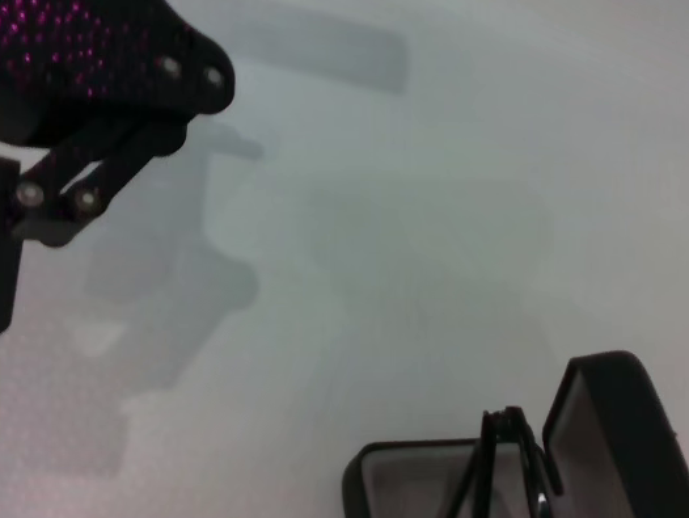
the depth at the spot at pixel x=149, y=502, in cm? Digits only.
22.5
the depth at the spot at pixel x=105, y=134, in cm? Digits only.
17.1
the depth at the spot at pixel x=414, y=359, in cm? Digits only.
28.7
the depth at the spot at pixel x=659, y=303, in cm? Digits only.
35.6
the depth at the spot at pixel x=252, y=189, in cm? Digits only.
29.9
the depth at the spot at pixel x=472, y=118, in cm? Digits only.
37.4
